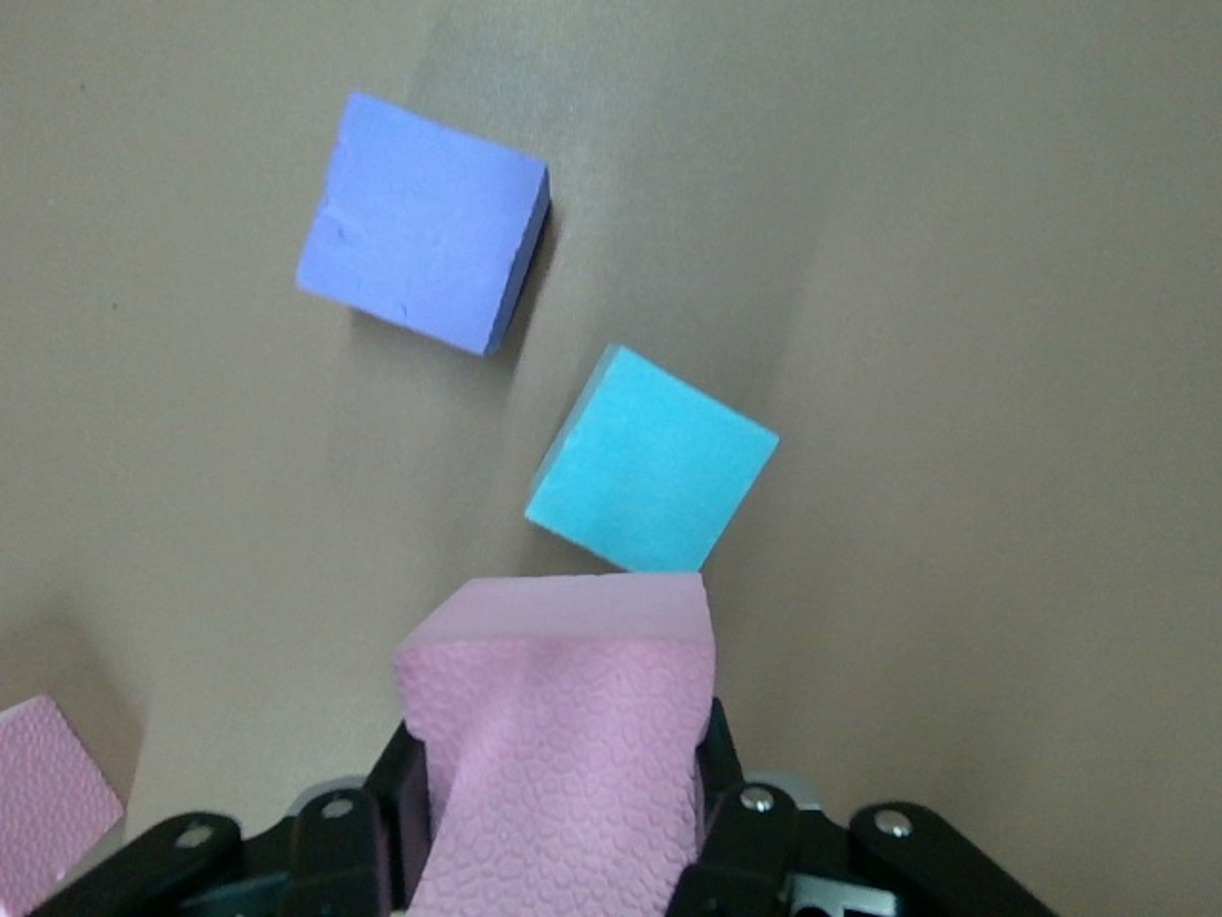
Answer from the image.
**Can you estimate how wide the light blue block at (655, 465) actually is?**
6 centimetres

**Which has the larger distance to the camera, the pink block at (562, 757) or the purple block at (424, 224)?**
the purple block

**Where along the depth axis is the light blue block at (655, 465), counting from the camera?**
23 centimetres

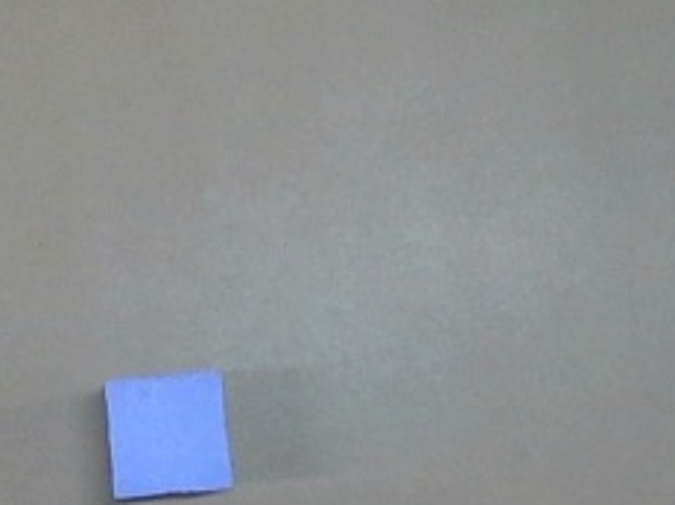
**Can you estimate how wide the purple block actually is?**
6 centimetres

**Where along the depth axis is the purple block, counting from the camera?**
56 centimetres

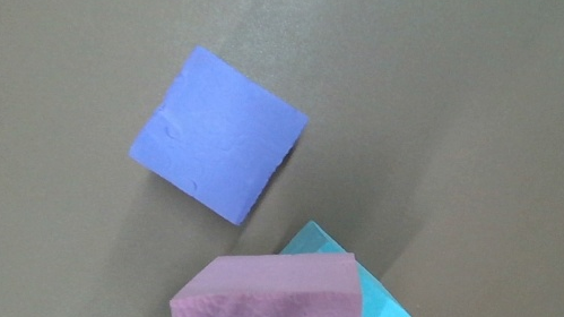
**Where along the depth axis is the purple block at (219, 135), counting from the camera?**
20 centimetres

